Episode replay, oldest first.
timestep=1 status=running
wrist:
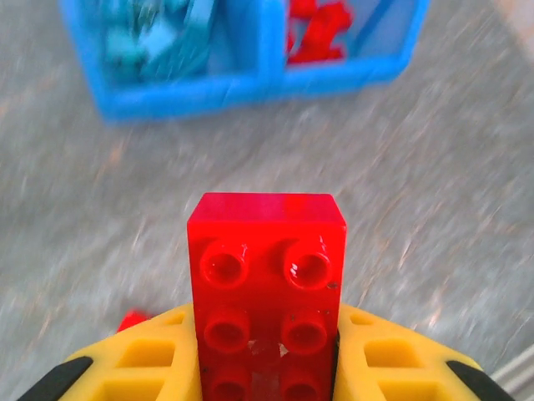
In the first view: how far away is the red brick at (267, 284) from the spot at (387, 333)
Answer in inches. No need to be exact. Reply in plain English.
The distance separating the spot at (387, 333) and the red brick at (267, 284) is roughly 1 inch.
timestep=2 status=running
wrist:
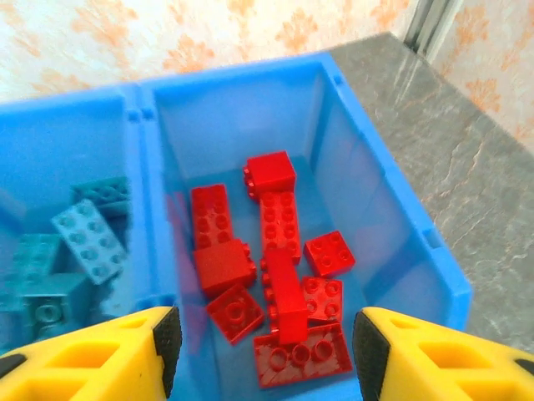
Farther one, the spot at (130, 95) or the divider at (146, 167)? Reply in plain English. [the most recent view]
Of the spot at (130, 95) and the divider at (146, 167), the one with the larger depth is the spot at (130, 95).
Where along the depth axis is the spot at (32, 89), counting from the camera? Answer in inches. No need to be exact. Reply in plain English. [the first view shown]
The image puts the spot at (32, 89) at a depth of 12 inches.
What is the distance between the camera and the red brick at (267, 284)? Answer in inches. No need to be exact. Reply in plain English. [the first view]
The red brick at (267, 284) lies at roughly 3 inches from the camera.
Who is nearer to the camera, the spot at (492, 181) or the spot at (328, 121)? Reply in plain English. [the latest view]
Between the spot at (492, 181) and the spot at (328, 121), the one more in the foreground is the spot at (328, 121).
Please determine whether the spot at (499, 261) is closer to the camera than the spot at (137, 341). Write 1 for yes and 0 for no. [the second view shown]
0
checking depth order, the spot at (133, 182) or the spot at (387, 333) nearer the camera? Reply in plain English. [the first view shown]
Of the spot at (133, 182) and the spot at (387, 333), the one in front from the camera's view is the spot at (387, 333).
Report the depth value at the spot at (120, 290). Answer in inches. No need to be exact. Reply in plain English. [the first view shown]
The spot at (120, 290) lies at roughly 11 inches from the camera.
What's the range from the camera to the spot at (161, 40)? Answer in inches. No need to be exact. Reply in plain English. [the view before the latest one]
The spot at (161, 40) has a depth from the camera of 12 inches.
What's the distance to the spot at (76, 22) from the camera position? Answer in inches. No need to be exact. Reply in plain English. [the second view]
Along the camera's viewing axis, the spot at (76, 22) is 12 inches out.
